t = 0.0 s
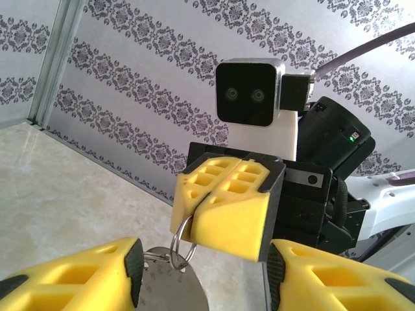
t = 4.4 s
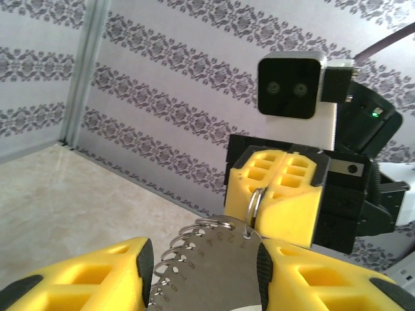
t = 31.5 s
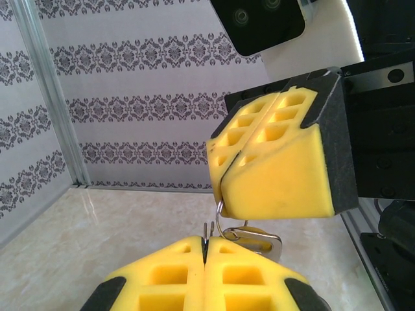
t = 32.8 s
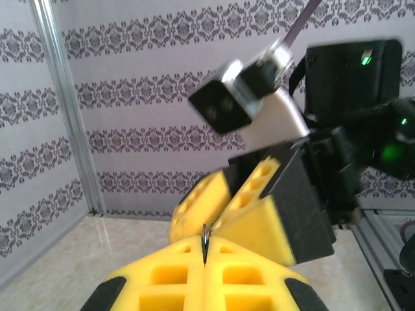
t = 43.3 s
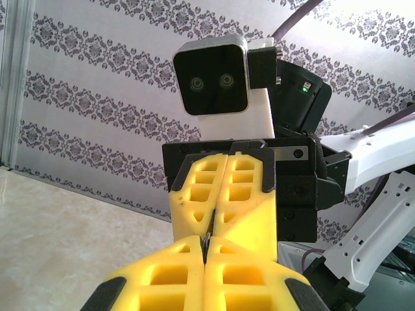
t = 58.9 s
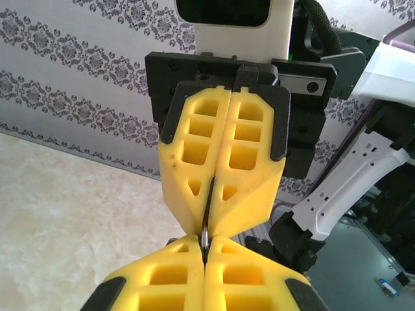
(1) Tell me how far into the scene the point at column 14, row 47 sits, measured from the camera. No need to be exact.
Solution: 56 cm.
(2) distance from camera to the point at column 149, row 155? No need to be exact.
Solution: 72 cm.
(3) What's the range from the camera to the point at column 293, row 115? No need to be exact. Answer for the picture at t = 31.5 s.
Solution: 10 cm.
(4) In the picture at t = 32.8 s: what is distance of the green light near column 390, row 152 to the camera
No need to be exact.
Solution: 21 cm.
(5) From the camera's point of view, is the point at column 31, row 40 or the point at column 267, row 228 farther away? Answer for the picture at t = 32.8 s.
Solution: The point at column 31, row 40.
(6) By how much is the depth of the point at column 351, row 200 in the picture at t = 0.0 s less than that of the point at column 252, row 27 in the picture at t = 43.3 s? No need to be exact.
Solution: 32 cm.
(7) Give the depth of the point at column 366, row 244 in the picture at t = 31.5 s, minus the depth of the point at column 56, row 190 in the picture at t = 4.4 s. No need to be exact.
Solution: -9 cm.
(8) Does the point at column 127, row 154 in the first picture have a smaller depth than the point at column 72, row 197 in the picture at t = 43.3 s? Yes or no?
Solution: No.
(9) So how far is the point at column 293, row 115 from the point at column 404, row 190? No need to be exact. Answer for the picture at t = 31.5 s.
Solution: 7 cm.
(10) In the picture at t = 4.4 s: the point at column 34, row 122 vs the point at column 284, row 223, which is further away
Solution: The point at column 34, row 122.
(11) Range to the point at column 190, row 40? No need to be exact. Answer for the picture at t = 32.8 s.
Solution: 60 cm.
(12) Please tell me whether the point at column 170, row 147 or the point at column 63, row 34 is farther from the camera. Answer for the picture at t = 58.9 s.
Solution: The point at column 63, row 34.
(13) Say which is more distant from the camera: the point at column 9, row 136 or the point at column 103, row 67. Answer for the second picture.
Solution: The point at column 103, row 67.
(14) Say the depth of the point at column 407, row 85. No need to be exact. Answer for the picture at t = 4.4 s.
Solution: 57 cm.
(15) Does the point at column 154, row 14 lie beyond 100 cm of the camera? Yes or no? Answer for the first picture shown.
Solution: No.
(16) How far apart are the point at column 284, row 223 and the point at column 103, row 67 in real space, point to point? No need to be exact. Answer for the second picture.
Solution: 72 cm.
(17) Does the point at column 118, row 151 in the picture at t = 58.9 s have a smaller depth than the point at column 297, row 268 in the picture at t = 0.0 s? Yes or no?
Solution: No.
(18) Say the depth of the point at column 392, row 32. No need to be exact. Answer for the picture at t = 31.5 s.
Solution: 16 cm.
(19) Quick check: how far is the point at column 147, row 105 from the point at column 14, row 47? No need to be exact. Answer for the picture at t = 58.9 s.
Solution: 31 cm.
